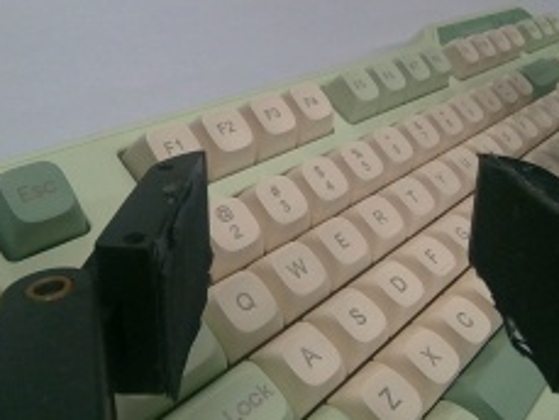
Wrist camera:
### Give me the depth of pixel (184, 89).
The distance between the lens and pixel (184, 89) is 8.8 inches.

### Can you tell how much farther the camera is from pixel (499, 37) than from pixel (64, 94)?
The distance from the camera to pixel (499, 37) minus the distance to pixel (64, 94) comes out to 3.0 inches.

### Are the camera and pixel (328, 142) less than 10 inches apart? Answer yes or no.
Yes.

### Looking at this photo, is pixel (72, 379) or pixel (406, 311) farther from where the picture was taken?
Comparing pixel (72, 379) with pixel (406, 311), the object at greater depth is pixel (406, 311).

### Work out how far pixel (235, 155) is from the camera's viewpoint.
Pixel (235, 155) has a depth from the camera of 6.0 inches.

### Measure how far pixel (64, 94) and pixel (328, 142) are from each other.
The direct distance between pixel (64, 94) and pixel (328, 142) works out to 4.0 inches.

